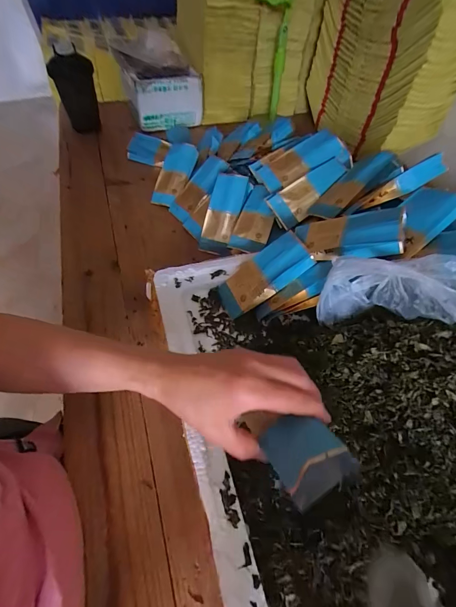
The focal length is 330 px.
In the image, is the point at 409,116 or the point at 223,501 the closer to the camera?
the point at 223,501

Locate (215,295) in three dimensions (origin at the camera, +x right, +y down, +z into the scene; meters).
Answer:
(-0.017, -0.011, 0.441)

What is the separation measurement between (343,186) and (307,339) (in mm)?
232

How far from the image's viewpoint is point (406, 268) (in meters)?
0.32

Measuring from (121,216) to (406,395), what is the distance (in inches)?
20.61

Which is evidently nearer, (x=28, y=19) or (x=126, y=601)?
(x=126, y=601)

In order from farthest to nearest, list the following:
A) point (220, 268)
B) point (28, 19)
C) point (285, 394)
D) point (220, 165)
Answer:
point (28, 19)
point (220, 165)
point (220, 268)
point (285, 394)

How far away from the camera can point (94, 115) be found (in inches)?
28.45

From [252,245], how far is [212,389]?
287mm

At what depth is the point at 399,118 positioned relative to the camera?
1.954 feet

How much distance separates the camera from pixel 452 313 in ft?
0.98

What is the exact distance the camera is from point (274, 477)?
310mm

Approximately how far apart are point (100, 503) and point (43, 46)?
244.1 cm

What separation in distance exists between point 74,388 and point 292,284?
0.27 m

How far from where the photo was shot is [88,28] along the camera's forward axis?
4.806ft

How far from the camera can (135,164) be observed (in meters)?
0.68

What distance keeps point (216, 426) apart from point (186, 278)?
8.70 inches

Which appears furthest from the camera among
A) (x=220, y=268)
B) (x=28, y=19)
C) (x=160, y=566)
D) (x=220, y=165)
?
(x=28, y=19)

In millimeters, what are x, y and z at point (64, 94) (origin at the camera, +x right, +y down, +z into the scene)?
(-344, -440, 690)

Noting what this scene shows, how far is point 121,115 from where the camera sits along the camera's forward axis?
0.85m

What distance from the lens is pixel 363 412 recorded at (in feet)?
1.07

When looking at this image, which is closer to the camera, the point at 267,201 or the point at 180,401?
the point at 180,401

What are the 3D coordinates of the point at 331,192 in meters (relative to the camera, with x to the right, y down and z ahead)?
(0.149, -0.160, 0.472)
